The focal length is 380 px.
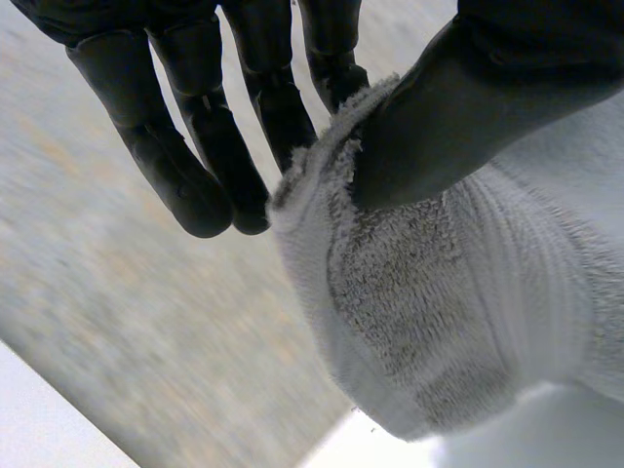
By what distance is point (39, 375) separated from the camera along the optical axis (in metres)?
0.532

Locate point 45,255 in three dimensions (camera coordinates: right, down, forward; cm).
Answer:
(-37.8, 2.6, 53.6)

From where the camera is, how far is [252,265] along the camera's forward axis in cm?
58.5

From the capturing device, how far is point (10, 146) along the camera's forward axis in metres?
0.530

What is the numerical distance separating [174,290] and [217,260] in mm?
76

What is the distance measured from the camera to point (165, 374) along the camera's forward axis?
1.831 ft

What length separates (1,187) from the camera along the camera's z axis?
1.730 ft

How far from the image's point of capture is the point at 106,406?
544 millimetres

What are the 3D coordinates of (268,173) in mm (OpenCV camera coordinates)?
(-71, -102, 611)

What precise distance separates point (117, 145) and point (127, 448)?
440 millimetres

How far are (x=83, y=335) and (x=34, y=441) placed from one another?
0.482ft

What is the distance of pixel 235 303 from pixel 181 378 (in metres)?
0.134

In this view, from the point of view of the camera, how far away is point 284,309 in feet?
1.940

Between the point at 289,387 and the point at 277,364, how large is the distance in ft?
0.135

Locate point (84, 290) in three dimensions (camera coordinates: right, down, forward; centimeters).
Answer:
(-32.6, 7.5, 54.3)

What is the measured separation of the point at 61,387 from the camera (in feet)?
1.758

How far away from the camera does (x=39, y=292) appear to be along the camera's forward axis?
0.534 m

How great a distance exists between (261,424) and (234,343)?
5.16 inches
